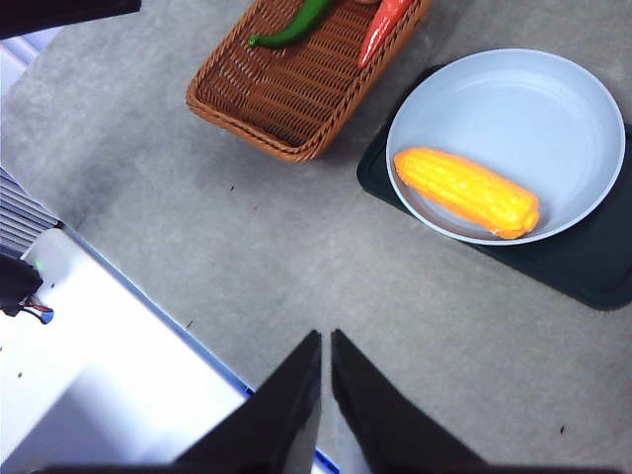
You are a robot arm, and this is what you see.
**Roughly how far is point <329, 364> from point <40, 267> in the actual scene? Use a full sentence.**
A string stretched from point <329, 364> to point <40, 267> would measure 15.6 inches.

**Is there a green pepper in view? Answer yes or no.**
yes

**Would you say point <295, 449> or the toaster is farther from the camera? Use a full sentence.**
I don't see a toaster.

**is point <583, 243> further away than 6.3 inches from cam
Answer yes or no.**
yes

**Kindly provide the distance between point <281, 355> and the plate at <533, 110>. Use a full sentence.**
The real-world distance between point <281, 355> and the plate at <533, 110> is approximately 13.2 inches.

